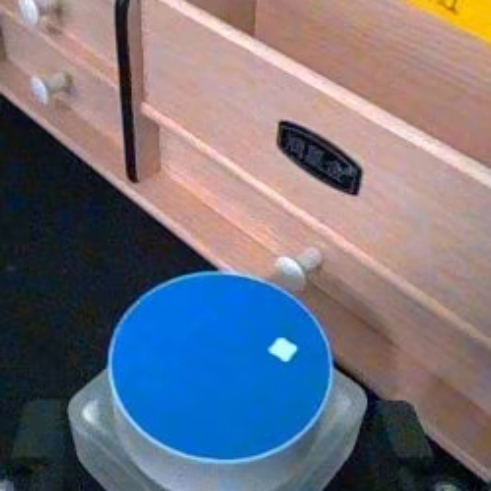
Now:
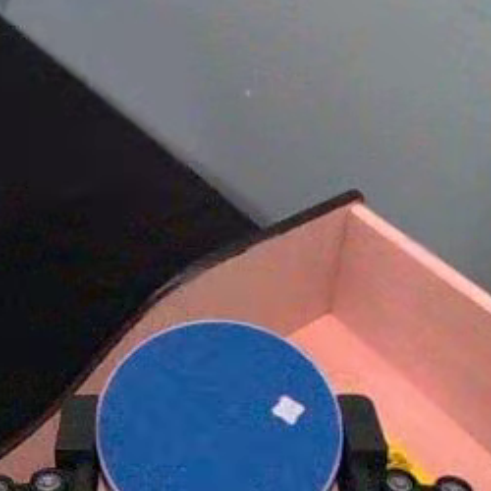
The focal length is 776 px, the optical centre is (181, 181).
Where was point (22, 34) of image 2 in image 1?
out of view
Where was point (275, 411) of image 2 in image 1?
moved
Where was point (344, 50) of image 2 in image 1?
out of view
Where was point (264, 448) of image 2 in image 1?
moved
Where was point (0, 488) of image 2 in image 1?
on the gripper
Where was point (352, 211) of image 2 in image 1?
out of view
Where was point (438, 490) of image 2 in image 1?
on the gripper
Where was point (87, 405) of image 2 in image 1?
on the gripper
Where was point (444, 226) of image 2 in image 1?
out of view
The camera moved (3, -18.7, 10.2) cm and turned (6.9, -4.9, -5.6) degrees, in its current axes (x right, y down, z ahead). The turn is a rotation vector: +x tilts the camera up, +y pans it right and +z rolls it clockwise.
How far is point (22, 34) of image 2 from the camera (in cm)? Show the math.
In image 1: out of view, so can't triangulate
Depth by eye ≈ 69.5 cm
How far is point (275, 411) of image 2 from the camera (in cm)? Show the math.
In image 1: it moved, so can't triangulate
Depth by eye ≈ 14.9 cm
